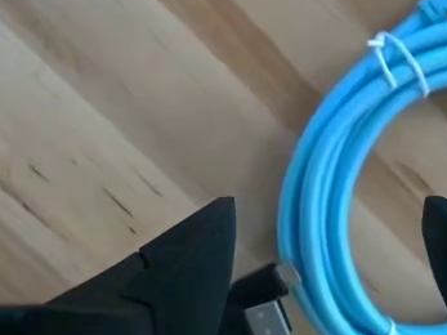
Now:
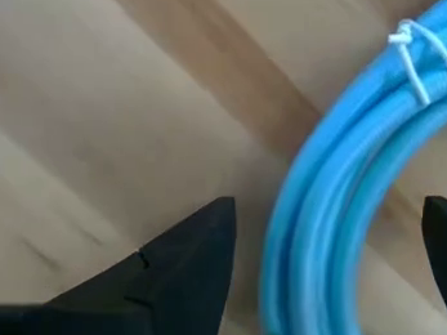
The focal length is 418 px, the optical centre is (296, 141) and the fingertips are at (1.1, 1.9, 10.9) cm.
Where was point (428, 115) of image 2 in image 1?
[397, 96]
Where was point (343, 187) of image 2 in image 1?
[338, 149]
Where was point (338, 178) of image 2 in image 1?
[333, 143]
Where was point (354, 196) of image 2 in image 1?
[345, 158]
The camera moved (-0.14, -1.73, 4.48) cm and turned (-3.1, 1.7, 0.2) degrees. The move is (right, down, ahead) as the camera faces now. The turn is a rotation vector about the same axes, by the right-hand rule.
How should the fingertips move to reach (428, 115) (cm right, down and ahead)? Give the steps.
Match in image 1: (397, 96)
Lens distortion: small
Corrected for the turn = (397, 96) rotated by (3.1, -1.7, -0.2) degrees = (384, 73)
Shift in x = 384 - 428 = -44 px
Pixels from centre = 384 - 296 = 88 px
Depth = (focal length × move right - pixels from centre × move ahead) / shift = (418 × (-0.14) - 88 × 4.48) / (-44) = (-58.52 - 394.24) / (-44) = -452.76 / (-44) = 10.3 cm
Right of the camera = (x - centre x) × depth / focal length = (428 - 296) × 10.3 / 418 = 3.3 cm
Down from the camera = (y - centre y) × depth / focal length = (115 - 141) × 10.3 / 418 = -0.6 cm
Offset = (right, down, depth) - fingertips = (3.3, -0.6, 10.3) - (1.1, 1.9, 10.9) = (2.2, -2.5, -0.6) cm
Between the fingers? no
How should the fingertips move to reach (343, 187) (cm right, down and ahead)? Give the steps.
Match in image 1: (338, 149)
Lens distortion: small
Corrected for the turn = (338, 149) rotated by (3.1, -1.7, -0.2) degrees = (326, 126)
Shift in y = 126 - 187 = -61 px
Pixels from centre = 126 - 141 = -15 px
Depth = (focal length × move down - pixels from centre × move ahead) / shift = (418 × (-1.73) - (-15) × 4.48) / (-61) = (-723.14 - (-67.2)) / (-61) = -655.94 / (-61) = 10.8 cm
Right of the camera = (x - centre x) × depth / focal length = (343 - 296) × 10.8 / 418 = 1.2 cm
Down from the camera = (y - centre y) × depth / focal length = (187 - 141) × 10.8 / 418 = 1.2 cm
Offset = (right, down, depth) - fingertips = (1.2, 1.2, 10.8) - (1.1, 1.9, 10.9) = (0.1, -0.7, -0.1) cm
Between the fingers? yes
